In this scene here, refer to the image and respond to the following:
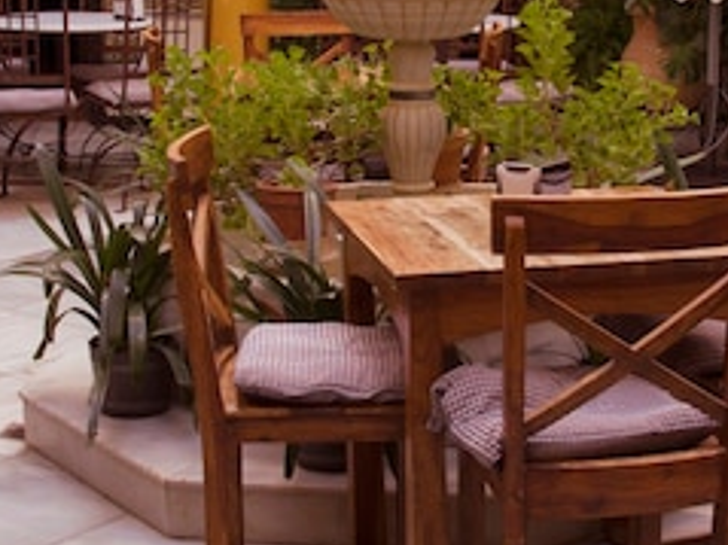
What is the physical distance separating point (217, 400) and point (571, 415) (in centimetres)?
69

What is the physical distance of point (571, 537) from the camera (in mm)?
4207

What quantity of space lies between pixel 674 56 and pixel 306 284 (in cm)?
554

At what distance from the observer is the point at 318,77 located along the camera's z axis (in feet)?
17.1

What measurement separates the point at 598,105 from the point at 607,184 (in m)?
0.22

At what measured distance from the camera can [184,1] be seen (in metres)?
10.5

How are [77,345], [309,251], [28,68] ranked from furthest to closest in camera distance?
[28,68] → [77,345] → [309,251]

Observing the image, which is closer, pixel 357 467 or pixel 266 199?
pixel 357 467

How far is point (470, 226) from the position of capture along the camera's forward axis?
3.74m

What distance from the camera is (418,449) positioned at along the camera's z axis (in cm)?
335

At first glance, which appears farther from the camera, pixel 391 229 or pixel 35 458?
pixel 35 458

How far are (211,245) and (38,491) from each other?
105 centimetres

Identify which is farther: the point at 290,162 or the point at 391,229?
the point at 290,162

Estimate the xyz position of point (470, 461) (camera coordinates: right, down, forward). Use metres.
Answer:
(0.20, 0.35, 3.39)

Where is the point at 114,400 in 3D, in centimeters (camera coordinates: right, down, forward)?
(-64, 32, 464)

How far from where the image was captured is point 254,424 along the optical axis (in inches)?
136

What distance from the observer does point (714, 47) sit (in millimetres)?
8195

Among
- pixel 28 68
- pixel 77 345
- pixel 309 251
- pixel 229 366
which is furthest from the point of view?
pixel 28 68

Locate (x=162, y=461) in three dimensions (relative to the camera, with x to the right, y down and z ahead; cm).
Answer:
(-48, 45, 434)

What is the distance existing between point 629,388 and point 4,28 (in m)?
5.76

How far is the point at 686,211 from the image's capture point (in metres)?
2.98

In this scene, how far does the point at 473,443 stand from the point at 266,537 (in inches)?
47.3

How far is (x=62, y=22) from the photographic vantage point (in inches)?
328
